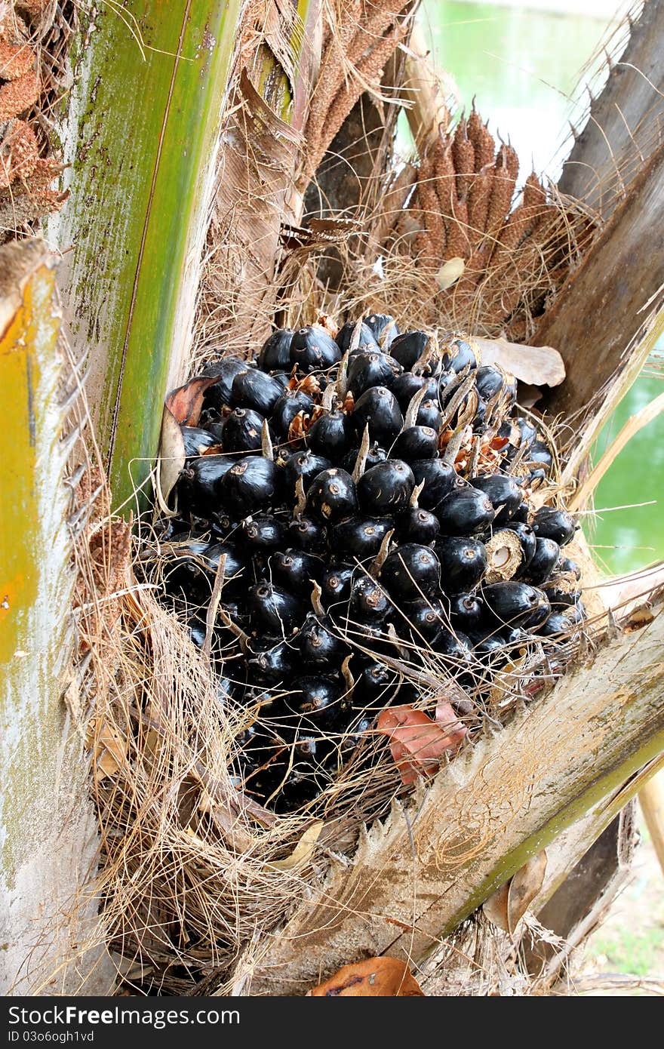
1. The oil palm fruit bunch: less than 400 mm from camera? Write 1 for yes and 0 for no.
0
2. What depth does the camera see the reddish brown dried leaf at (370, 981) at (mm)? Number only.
877
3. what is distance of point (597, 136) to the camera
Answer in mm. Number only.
1327
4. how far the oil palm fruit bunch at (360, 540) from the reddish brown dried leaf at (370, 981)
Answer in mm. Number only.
290
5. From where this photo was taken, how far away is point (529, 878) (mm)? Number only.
881
